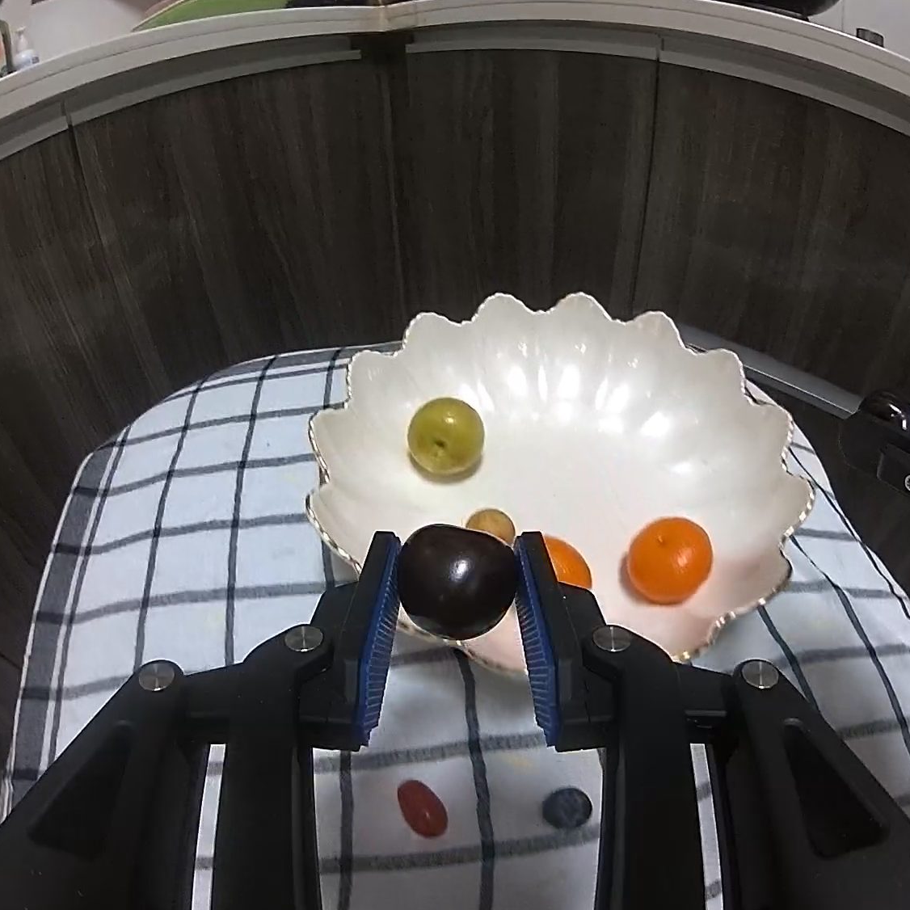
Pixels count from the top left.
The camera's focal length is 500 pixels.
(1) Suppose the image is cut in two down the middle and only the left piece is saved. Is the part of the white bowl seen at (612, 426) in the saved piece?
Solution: No.
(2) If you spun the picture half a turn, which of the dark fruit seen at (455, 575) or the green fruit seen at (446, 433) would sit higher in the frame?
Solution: The dark fruit.
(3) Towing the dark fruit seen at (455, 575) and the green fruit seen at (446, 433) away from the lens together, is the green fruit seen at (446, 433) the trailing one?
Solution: No.
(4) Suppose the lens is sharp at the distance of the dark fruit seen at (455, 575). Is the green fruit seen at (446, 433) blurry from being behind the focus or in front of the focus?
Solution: Behind the focus.
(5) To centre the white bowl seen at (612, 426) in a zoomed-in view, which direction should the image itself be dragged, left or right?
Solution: Left.
